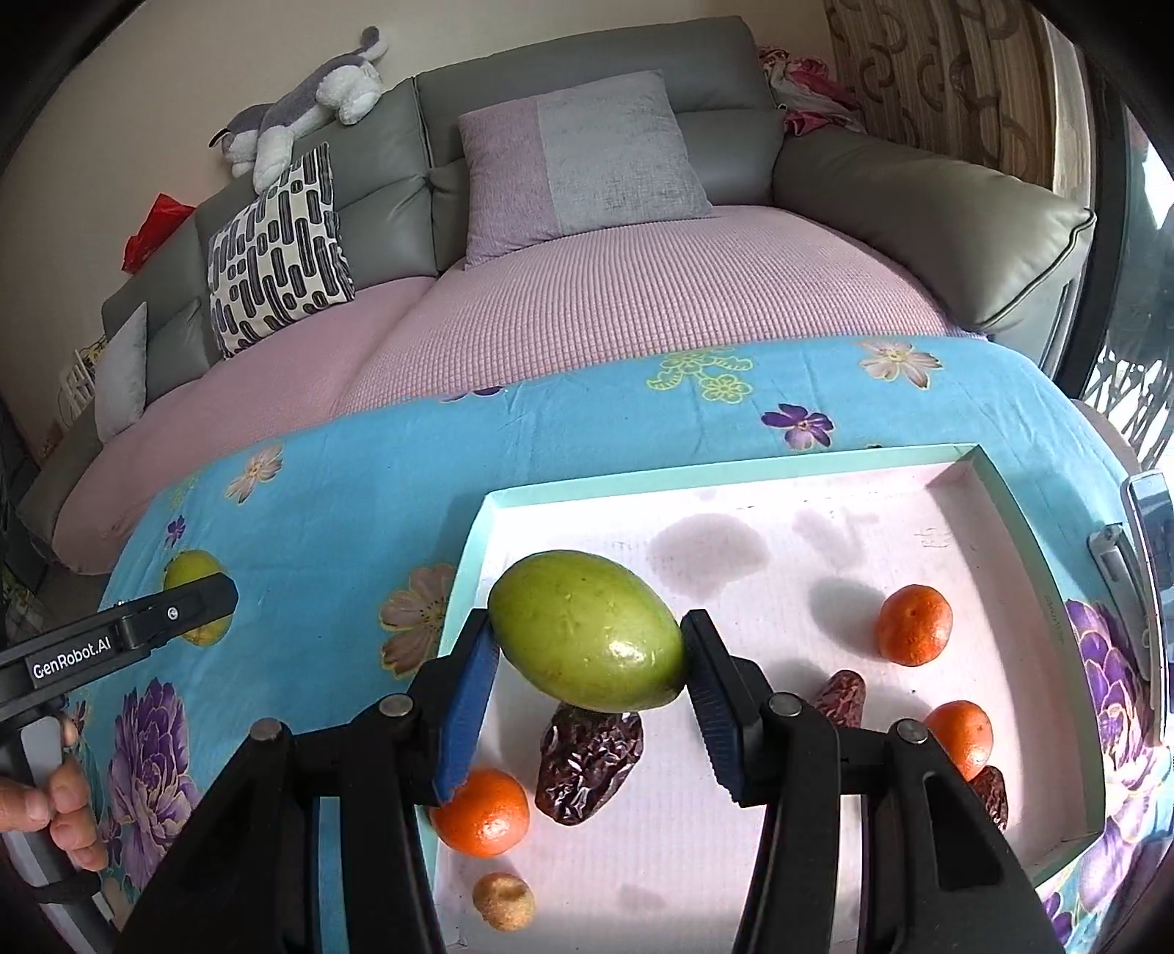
**Question:** Compute the depth of the pebbled orange seen at (483, 820) in camera coordinates. Answer in centimetres. Reply in plain English.
**Answer:** Looking through the camera, the pebbled orange seen at (483, 820) is about 13.0 cm away.

**Question:** Compute the depth of the green fruit seen at (577, 621) in camera coordinates. Answer in centimetres. Reply in plain English.
**Answer:** Looking through the camera, the green fruit seen at (577, 621) is about 9.8 cm away.

**Question:** Compute the depth of the tray seen at (792, 551) in camera coordinates. Answer in centimetres. Reply in plain English.
**Answer:** Looking through the camera, the tray seen at (792, 551) is about 21.0 cm away.

**Question:** What gripper opening do I need for the green fruit seen at (577, 621)? Answer in centimetres. Reply in plain English.
**Answer:** The green fruit seen at (577, 621) is roughly 3.6 cm across.

**Question:** What does the green fruit seen at (577, 621) measure lengthwise? Answer in centimetres. Reply in plain English.
**Answer:** The maximum extent of the green fruit seen at (577, 621) is roughly 5.3 cm.

